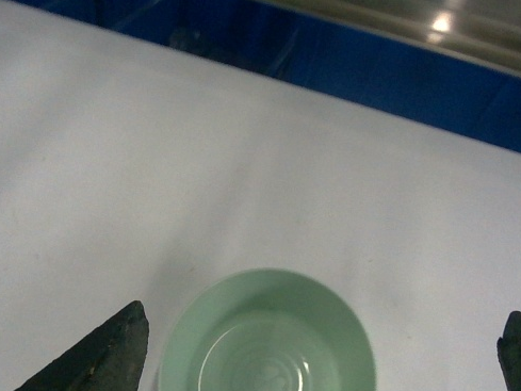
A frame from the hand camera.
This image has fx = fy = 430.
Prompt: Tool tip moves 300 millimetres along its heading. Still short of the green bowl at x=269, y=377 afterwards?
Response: no

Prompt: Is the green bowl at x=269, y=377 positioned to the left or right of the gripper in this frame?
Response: left

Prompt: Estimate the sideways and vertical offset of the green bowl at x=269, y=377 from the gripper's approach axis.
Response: left by 23 millimetres, then down by 154 millimetres

